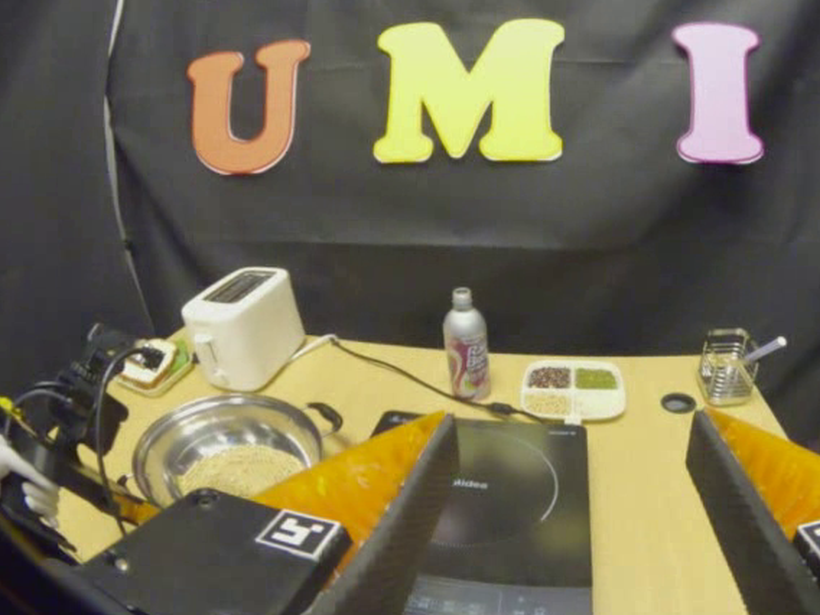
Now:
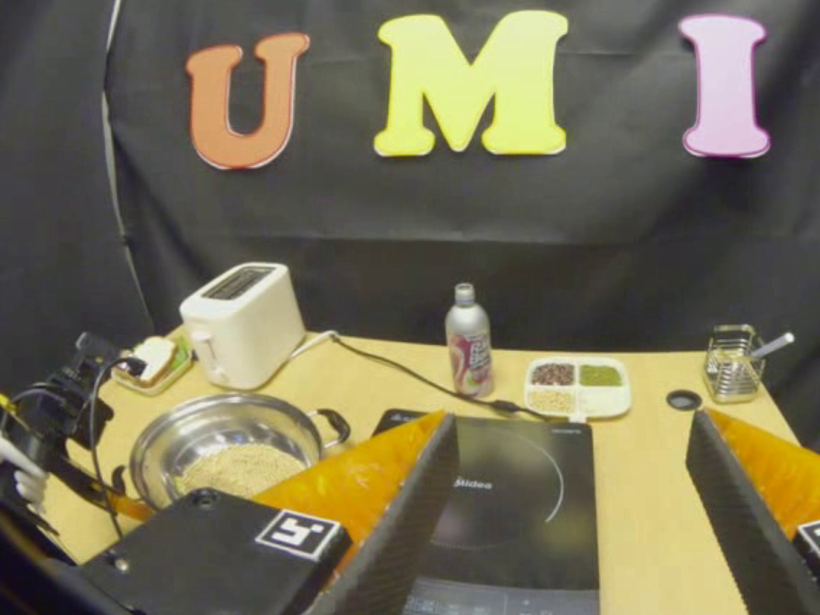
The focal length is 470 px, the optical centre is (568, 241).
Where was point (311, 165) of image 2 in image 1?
[311, 171]
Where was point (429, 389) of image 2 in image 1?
[427, 391]
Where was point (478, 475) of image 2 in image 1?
[475, 475]
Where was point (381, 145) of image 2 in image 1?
[380, 151]
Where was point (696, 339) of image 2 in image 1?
[691, 343]
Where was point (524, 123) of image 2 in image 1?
[521, 130]
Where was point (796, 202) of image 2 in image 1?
[790, 208]
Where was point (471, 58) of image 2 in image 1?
[469, 66]
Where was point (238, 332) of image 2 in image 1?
[239, 335]
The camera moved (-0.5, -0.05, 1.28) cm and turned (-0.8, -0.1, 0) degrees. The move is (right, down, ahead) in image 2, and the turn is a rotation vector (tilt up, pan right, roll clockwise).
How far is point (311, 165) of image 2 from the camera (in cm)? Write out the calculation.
Match in image 1: (311, 171)
Lens distortion: too large to triangulate
Depth by eye: about 78.0 cm
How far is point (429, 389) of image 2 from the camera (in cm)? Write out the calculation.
Match in image 1: (427, 391)
Lens distortion: too large to triangulate
Depth by eye: about 68.8 cm
